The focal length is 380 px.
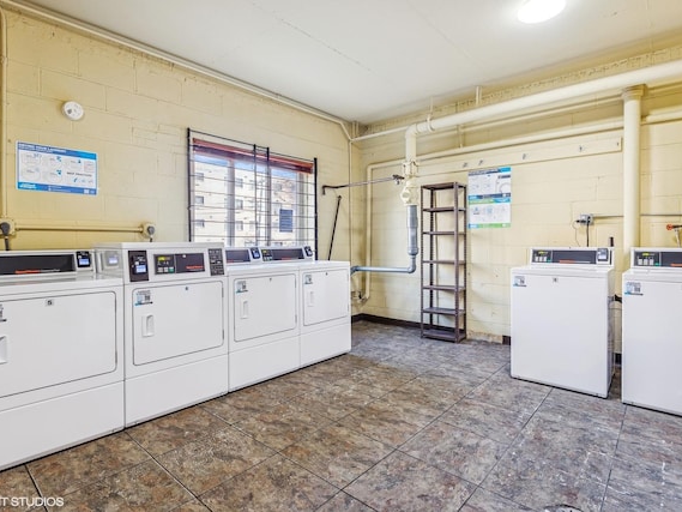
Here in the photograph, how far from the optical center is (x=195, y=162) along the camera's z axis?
3.81 m

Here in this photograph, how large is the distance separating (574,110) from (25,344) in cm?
479

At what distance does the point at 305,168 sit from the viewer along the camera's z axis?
486cm

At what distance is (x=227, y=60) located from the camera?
11.8 feet

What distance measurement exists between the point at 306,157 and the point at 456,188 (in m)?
1.87

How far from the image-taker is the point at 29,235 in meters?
2.81

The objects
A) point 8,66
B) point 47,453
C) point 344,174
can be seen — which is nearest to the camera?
point 47,453

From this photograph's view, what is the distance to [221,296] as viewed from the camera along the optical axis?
297cm

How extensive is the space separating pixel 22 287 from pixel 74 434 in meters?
0.90

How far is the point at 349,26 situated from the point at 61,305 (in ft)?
9.12

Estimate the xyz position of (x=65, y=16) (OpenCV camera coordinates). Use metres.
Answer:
(-2.04, -1.78, 2.89)

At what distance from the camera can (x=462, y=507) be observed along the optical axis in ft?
5.57

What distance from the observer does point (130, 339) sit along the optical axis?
2.51 m

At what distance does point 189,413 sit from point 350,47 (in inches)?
125

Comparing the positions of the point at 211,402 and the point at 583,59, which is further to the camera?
the point at 583,59

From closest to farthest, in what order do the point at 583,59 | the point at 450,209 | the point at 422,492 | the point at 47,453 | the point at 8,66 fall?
the point at 422,492
the point at 47,453
the point at 8,66
the point at 583,59
the point at 450,209

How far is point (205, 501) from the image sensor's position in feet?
5.82

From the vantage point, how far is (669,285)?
2.55m

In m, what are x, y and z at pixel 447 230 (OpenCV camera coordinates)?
(1.32, -0.31, 4.70)

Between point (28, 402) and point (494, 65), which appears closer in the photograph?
point (28, 402)

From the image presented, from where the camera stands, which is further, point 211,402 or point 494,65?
point 494,65

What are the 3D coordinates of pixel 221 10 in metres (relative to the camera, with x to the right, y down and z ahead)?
(-0.87, -1.79, 2.81)

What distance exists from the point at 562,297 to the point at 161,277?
301 centimetres
